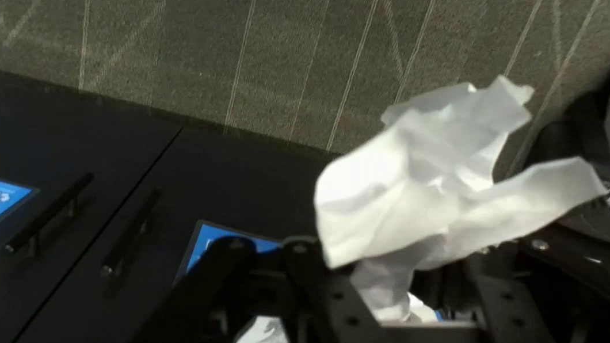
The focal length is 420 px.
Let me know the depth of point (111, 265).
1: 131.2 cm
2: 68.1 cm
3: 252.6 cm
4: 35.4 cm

4

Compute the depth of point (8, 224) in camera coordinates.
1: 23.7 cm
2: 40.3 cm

2

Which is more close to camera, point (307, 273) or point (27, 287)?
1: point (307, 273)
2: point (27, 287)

1

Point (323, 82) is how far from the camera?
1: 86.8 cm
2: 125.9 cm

1

